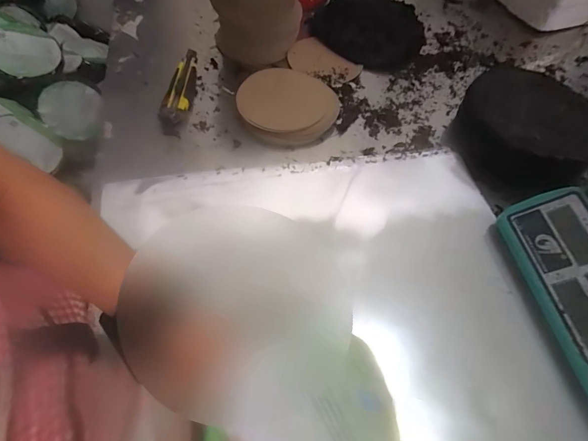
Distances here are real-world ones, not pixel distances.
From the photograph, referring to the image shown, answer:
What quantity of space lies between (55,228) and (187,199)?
231mm

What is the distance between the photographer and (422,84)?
0.65m

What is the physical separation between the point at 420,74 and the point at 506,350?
1.535ft

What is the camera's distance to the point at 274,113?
590 millimetres

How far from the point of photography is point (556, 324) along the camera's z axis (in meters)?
0.42

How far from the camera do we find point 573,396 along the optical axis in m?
0.39

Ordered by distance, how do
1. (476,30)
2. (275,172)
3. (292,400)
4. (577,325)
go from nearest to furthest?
(292,400) < (577,325) < (275,172) < (476,30)

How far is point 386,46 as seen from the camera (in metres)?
0.66

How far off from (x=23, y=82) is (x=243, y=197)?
2.377 feet

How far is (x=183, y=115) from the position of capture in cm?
56.6

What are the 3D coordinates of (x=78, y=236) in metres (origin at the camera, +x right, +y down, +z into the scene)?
(-0.166, 0.012, 0.293)

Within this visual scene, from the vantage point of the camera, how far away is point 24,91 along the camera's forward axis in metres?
0.87

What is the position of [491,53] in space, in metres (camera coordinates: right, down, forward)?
(0.379, -0.323, 0.710)

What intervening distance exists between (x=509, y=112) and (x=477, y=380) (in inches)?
14.18

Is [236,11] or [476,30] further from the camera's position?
[476,30]

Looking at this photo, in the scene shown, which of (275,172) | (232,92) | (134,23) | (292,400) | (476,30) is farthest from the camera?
(476,30)

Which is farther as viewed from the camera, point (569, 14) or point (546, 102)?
point (569, 14)

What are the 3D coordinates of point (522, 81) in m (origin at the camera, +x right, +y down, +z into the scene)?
(0.356, -0.218, 0.579)

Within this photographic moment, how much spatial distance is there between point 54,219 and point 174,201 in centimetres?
22.7

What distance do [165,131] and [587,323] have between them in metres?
0.58

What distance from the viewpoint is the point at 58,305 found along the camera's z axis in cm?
37.6

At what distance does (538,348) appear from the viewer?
0.42 meters

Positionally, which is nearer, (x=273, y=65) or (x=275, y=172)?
(x=275, y=172)
